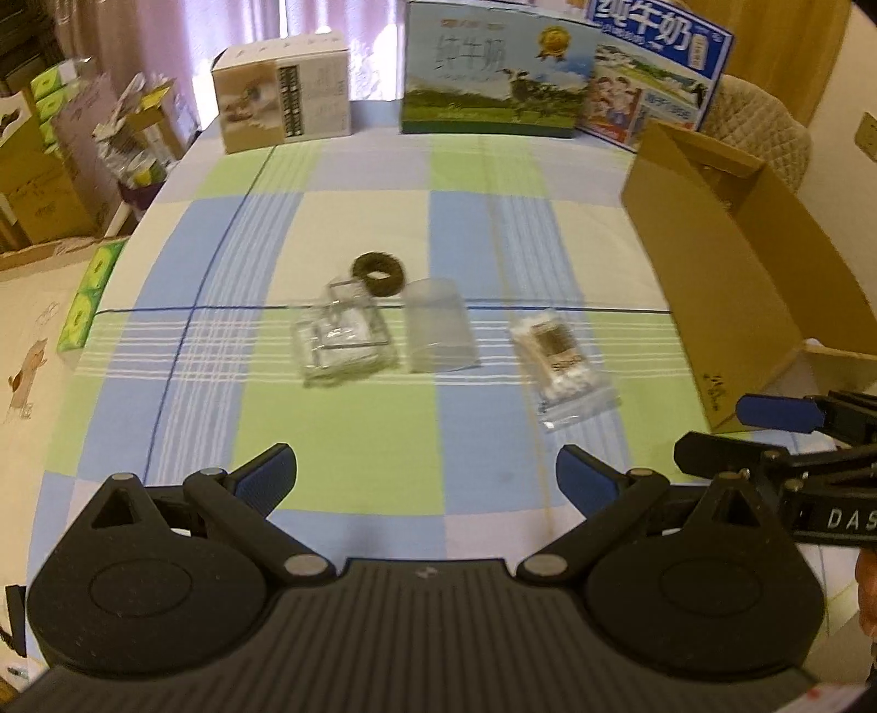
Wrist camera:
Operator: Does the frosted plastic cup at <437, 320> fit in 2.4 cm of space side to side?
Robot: No.
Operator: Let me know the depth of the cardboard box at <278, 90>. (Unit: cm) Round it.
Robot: 42
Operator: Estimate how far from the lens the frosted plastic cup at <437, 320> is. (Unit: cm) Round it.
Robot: 34
